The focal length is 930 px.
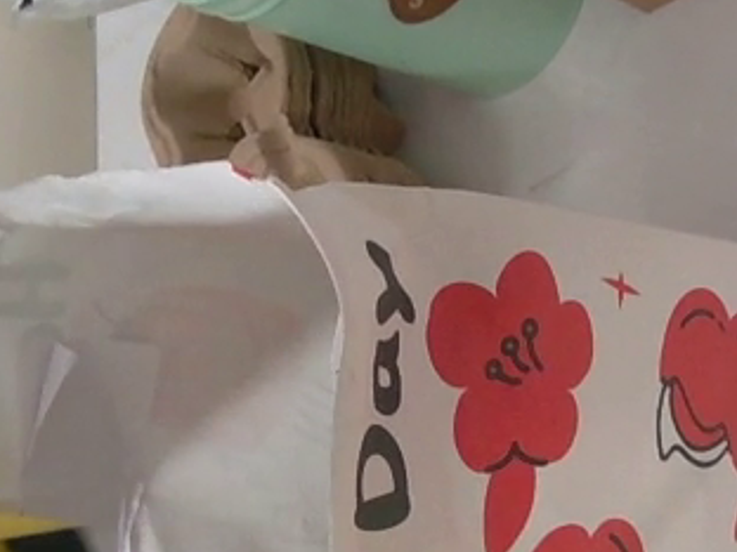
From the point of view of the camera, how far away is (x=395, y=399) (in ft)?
0.445

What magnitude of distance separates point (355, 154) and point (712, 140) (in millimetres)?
151

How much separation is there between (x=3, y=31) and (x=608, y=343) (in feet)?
2.592

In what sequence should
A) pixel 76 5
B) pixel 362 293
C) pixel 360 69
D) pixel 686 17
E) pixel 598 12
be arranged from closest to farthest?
pixel 362 293, pixel 76 5, pixel 686 17, pixel 598 12, pixel 360 69

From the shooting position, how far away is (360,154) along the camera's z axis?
0.420 m

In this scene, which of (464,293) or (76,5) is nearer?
(464,293)

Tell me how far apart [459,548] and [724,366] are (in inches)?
3.74

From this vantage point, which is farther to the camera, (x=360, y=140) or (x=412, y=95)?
(x=412, y=95)

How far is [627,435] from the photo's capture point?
7.06 inches

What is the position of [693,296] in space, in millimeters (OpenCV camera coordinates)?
(71, 4, 199)

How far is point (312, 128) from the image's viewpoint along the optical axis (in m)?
0.440

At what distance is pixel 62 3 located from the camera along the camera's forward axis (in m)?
0.346

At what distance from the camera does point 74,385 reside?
21.0cm

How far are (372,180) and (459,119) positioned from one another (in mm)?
90

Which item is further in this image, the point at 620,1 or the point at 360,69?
the point at 360,69

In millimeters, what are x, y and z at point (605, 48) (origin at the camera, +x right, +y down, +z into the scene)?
(104, -99, 406)

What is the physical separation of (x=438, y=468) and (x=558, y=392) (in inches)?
1.35

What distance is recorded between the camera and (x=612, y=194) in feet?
1.298

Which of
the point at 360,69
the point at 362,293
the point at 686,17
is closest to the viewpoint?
the point at 362,293

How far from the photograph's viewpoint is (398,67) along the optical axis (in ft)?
1.392

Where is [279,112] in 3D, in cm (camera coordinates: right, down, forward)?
(-3.8, -7.2, 43.0)

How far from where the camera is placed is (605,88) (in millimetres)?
404

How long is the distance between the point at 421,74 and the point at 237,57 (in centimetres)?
11.6
